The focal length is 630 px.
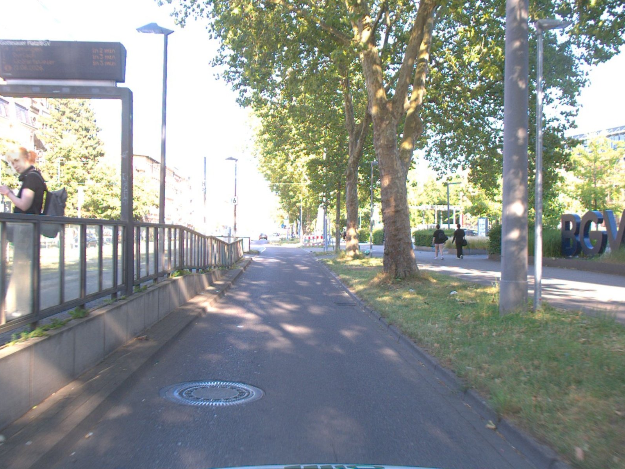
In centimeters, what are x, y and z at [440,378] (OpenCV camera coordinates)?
(143, 154, 712)

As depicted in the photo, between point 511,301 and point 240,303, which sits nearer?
point 511,301

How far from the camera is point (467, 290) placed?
14365 mm

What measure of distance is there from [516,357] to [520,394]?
1602 mm

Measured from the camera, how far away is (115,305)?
7.48 m

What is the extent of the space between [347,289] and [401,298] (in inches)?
158

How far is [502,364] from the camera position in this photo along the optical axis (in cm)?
680

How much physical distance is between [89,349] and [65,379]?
0.74m

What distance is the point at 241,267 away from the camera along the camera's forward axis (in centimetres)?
2452

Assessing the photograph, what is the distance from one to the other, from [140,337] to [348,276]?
12.5 m

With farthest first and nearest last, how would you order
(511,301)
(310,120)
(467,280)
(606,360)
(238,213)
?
1. (310,120)
2. (238,213)
3. (467,280)
4. (511,301)
5. (606,360)

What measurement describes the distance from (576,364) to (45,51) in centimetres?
733

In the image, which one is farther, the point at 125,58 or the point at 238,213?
the point at 238,213

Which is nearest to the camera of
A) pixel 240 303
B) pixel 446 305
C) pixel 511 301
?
pixel 511 301

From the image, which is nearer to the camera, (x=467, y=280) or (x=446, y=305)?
(x=446, y=305)

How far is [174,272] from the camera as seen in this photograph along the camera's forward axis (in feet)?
39.3

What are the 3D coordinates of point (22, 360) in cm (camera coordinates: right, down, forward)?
(-211, 87, 456)

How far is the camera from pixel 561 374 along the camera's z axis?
243 inches

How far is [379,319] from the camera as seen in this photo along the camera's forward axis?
1196 centimetres

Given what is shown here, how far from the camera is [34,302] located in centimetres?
516

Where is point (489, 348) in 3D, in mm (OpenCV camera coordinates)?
(2133, 1300, 7642)

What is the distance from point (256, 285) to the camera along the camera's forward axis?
18662 millimetres

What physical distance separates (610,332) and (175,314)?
6605 millimetres
